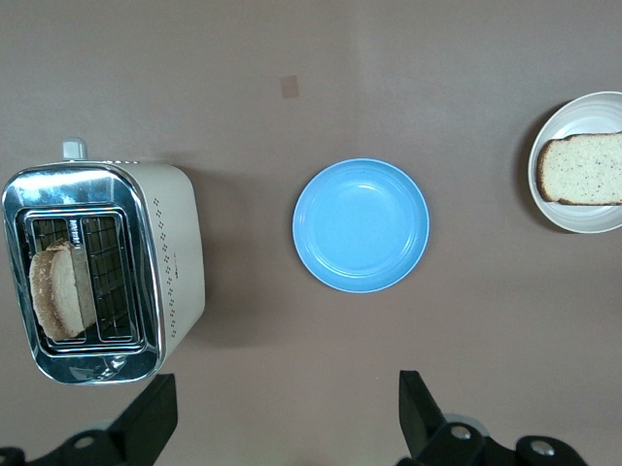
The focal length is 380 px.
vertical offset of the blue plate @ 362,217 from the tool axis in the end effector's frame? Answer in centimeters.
up by 5.5
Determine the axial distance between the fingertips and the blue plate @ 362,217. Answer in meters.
0.406
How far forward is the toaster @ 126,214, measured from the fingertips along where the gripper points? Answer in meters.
0.231
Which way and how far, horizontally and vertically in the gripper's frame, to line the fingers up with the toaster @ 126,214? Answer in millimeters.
left by 185 and up by 66
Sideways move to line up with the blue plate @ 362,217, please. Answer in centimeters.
right by 8.1
